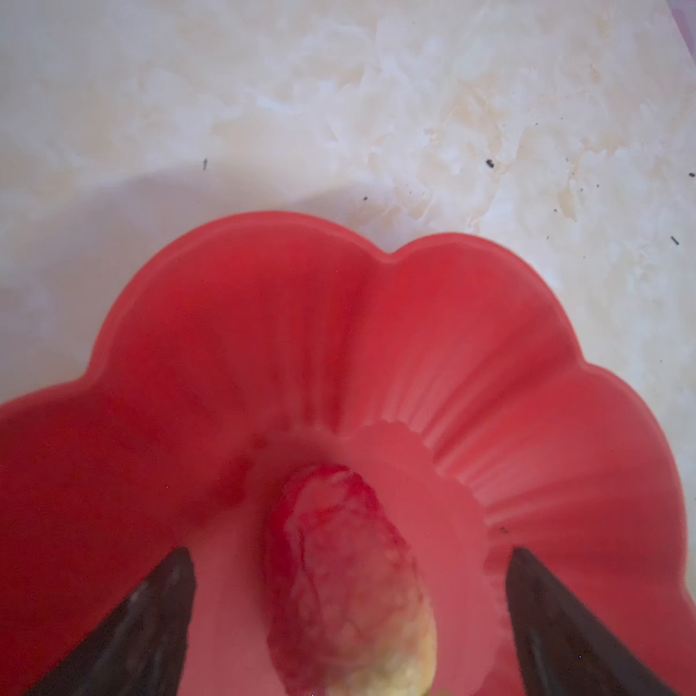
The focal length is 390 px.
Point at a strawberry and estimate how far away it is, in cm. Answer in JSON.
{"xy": [351, 619], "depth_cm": 10.3}
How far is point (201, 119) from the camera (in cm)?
15.8
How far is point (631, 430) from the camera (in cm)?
15.6
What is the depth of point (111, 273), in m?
0.135
